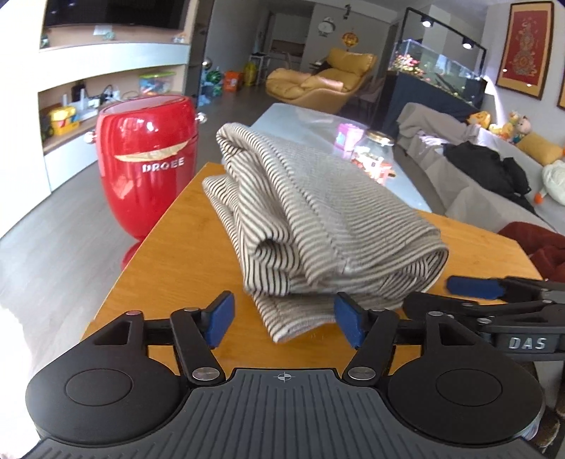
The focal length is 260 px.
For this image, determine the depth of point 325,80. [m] Depth: 2.003 m.
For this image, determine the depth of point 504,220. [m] Depth: 0.799 m.
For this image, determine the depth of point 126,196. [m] Depth: 0.521 m.
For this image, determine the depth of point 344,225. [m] Depth: 0.179 m.
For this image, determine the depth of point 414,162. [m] Depth: 1.739 m.
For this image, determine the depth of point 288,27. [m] Depth: 4.765 m.
